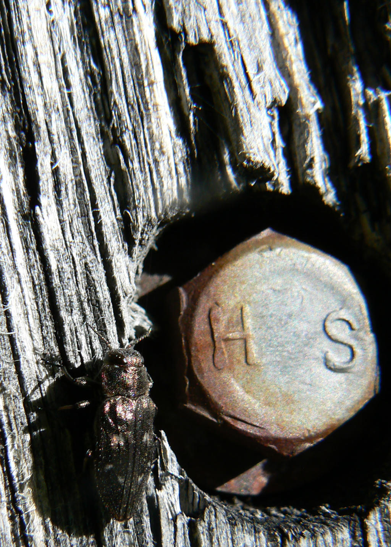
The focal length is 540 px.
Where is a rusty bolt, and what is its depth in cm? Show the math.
Location: (277, 344)
Edges: (241, 244), (313, 444)
Size in the image = √((313 - 241)² + (444 - 244)²) = 213 px
True size ≈ 1.6 cm
Distance = focal length · true size / size in the image = 540 · 1.6 / 213 = 4.1 cm
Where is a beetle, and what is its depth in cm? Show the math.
Location: (122, 428)
Edges: (122, 520), (124, 348)
Size in the image = √((124 - 122)² + (520 - 348)²) = 172 px
True size ≈ 1.4 cm
Distance = focal length · true size / size in the image = 540 · 1.4 / 172 = 4.4 cm
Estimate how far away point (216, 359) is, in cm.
3.9
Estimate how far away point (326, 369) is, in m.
0.040
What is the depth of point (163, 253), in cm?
4.6
